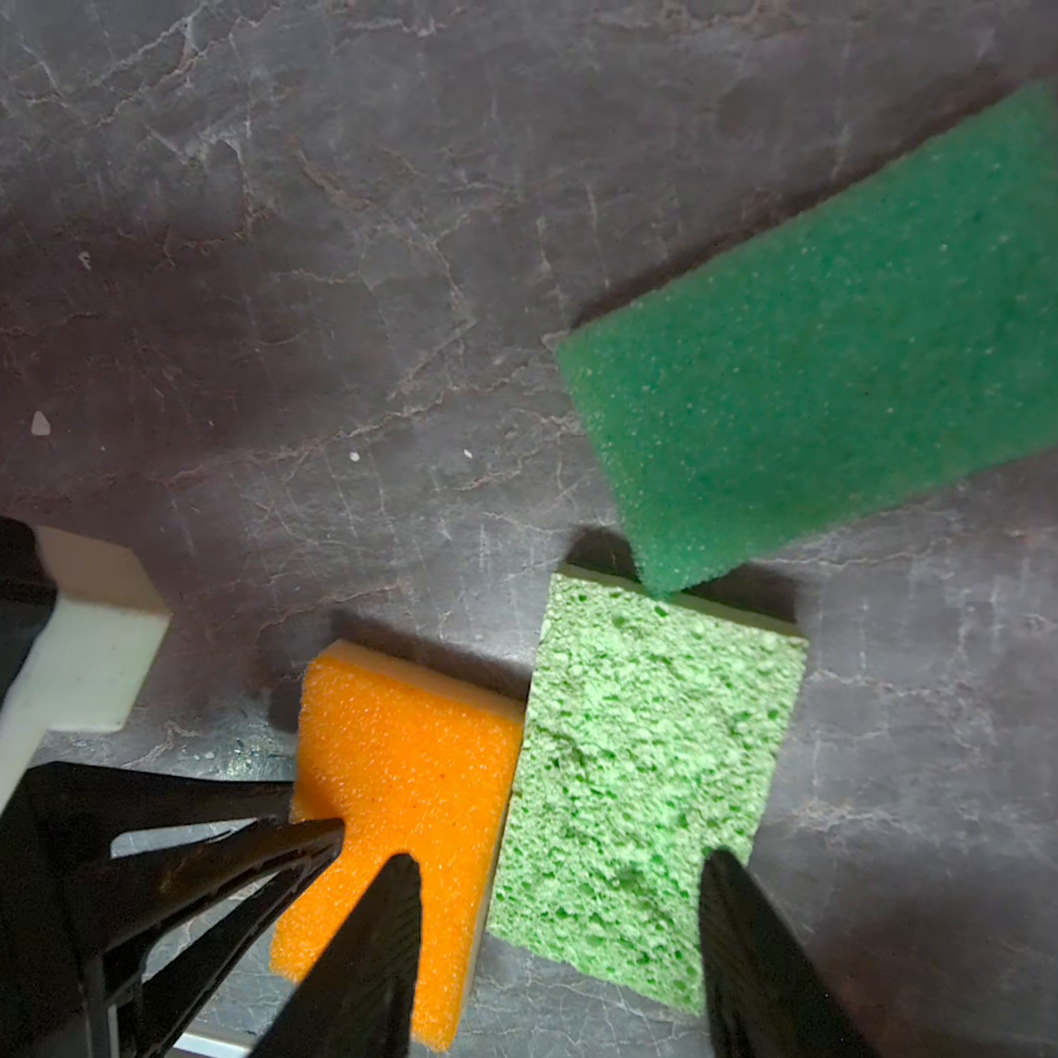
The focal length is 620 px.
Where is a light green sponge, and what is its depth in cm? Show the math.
Position in the image: (664, 685)
Endpoints: (582, 971), (686, 596)
Span in pixels = sqrt((686 - 582)^2 + (971 - 596)^2) = 389 px
Actual span: about 11.6 cm
Depth = focal length * actual span / span in pixels = 620 * 11.6 / 389 = 18.5 cm
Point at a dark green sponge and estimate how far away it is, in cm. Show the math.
Position in the image: (898, 343)
Endpoints: (800, 215), (909, 495)
Span in pixels = sqrt((909 - 800)^2 + (495 - 215)^2) = 300 px
Actual span: about 6.6 cm
Depth = focal length * actual span / span in pixels = 620 * 6.6 / 300 = 13.6 cm
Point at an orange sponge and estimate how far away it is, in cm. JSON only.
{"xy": [406, 739], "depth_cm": 19.3}
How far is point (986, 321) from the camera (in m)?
0.137
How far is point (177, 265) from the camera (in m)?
0.201
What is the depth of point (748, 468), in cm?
15.4
